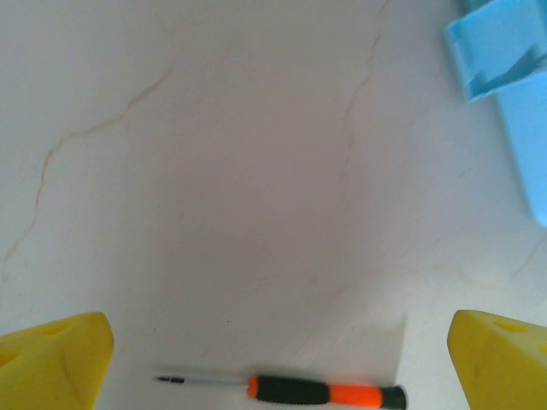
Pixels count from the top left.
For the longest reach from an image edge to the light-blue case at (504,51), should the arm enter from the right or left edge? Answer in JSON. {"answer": "left"}
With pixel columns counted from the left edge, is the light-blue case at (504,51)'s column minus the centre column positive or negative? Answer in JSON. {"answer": "positive"}
